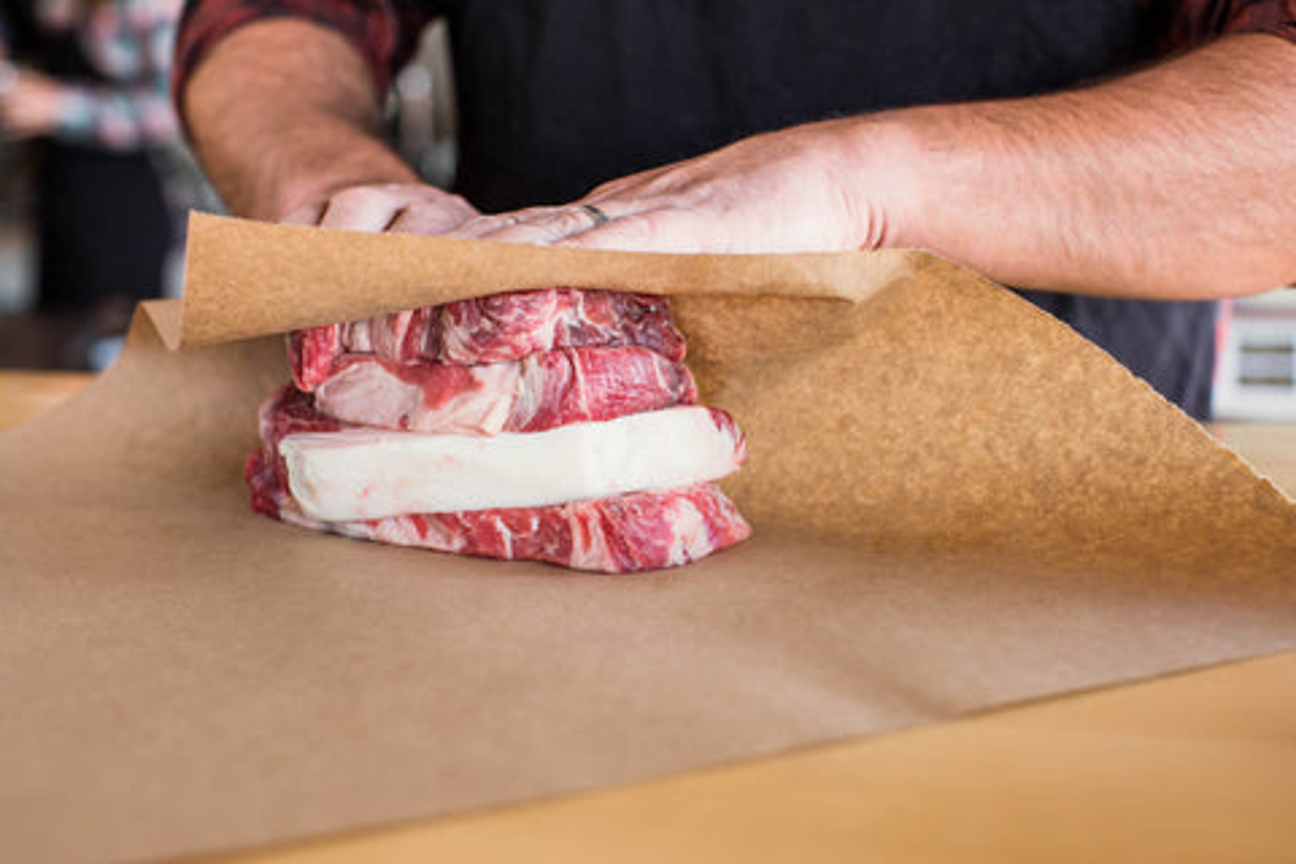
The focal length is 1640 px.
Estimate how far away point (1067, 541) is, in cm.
62.1
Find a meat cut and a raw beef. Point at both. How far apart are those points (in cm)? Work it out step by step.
Meat cut: pixel (506, 436), depth: about 62.8 cm
Raw beef: pixel (549, 527), depth: about 62.7 cm
Offset in the image plane: about 3.9 cm
Depth offset = 62.8 - 62.7 = 0.1 cm
Distance = sqrt(offset in the image plane^2 + depth offset^2) = sqrt(3.9^2 + 0.1^2) = 3.9 cm
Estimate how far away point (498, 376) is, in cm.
63.0
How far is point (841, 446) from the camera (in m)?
0.673
